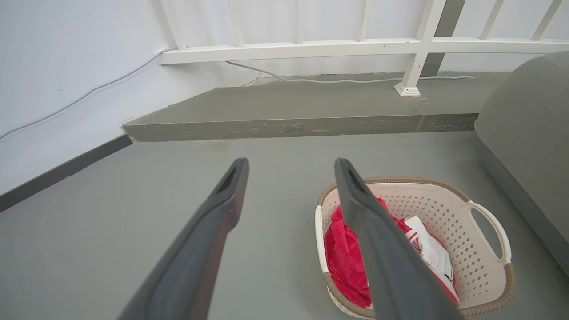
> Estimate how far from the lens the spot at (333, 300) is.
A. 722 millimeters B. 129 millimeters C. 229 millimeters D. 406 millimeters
D
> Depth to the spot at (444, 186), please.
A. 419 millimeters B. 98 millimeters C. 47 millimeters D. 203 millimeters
A
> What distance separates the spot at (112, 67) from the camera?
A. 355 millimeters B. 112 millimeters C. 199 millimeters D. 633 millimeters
D
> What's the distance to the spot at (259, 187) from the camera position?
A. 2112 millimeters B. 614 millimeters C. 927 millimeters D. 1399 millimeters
B
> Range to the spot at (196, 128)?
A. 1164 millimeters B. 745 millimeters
B
